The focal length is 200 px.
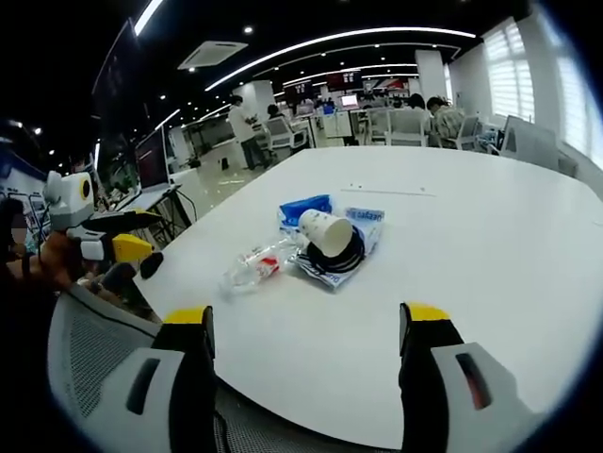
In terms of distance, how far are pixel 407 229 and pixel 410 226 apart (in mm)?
12

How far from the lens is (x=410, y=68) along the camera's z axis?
3861 millimetres

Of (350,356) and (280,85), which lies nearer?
(350,356)

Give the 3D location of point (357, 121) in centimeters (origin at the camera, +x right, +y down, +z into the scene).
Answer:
(118.3, -229.4, 397.5)

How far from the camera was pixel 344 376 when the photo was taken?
182 millimetres

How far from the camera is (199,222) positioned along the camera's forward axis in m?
0.641

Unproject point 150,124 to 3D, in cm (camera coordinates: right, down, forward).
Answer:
(-452.2, -289.1, 396.1)

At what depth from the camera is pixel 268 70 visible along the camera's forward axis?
4475mm

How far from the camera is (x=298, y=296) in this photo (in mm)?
306

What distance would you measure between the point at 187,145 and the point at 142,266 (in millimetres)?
6056

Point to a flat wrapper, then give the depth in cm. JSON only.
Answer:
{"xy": [368, 224], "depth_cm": 41.2}

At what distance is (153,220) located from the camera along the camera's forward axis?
0.243m

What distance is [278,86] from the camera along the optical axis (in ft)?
17.276

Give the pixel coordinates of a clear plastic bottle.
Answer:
(254,266)

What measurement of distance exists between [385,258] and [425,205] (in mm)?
224

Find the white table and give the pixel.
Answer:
[490,255]

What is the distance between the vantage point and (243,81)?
4.685m

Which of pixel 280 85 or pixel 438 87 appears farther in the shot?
pixel 280 85

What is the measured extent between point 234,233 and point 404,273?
427 millimetres

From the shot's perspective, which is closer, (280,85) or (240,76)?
(240,76)

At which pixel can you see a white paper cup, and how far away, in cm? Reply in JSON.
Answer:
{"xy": [326, 232], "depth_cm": 31.5}

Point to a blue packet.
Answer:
[303, 209]
